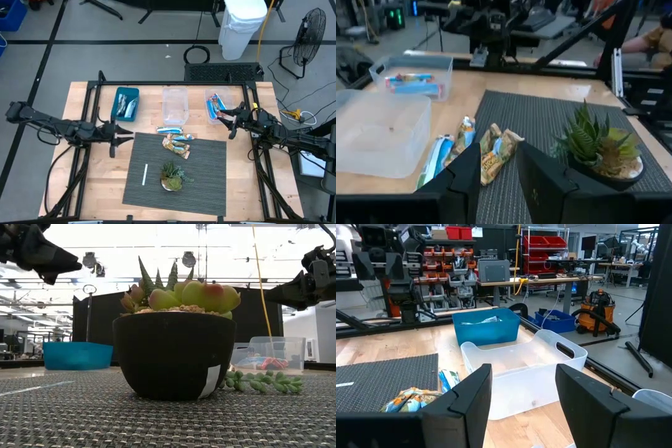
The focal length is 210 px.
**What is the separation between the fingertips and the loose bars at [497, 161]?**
The loose bars at [497, 161] is 25.0 centimetres away.

